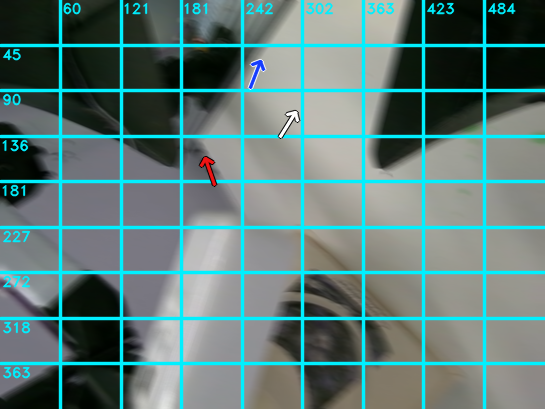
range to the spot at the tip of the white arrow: 0.52 m
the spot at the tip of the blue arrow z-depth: 0.53 m
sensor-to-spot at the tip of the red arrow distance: 0.89 m
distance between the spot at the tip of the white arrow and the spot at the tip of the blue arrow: 0.10 m
